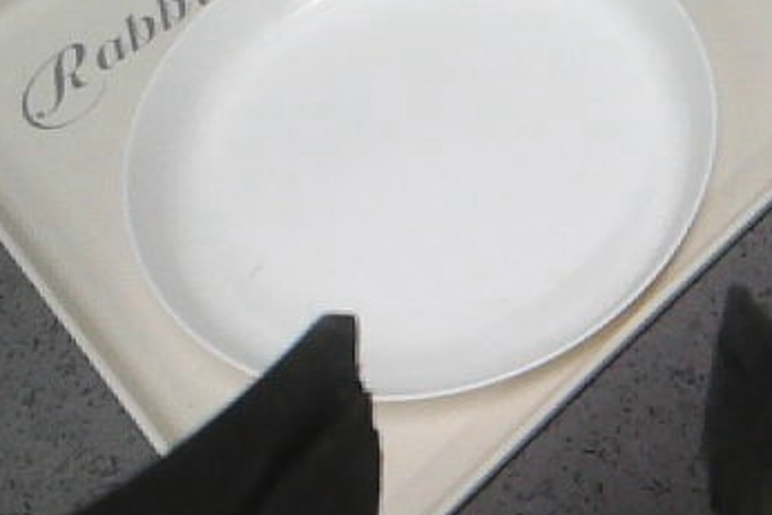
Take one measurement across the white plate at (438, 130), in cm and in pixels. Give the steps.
Real span ~ 18.3 cm
Edges: (137, 246), (704, 58)
Span in pixels = sqrt((704 - 137)**2 + (246 - 58)**2) = 597 px
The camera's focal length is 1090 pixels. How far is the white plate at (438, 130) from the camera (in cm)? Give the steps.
Depth = focal length * real span / span in pixels = 1090 * 18.3 / 597 = 33.4 cm
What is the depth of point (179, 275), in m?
0.327
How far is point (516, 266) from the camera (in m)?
0.328
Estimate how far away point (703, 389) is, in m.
0.302
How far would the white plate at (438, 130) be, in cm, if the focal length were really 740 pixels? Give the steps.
Depth = focal length * real span / span in pixels = 740 * 18.3 / 597 = 22.7 cm
